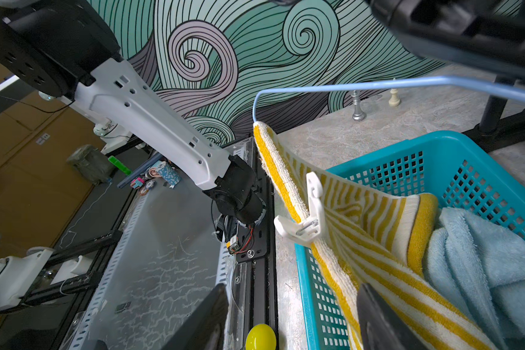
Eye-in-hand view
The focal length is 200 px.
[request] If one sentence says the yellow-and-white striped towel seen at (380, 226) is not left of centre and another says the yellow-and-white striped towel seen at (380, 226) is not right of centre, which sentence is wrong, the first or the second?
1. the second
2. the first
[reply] 1
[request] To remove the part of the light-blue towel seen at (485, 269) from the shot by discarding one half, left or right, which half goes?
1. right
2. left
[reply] 1
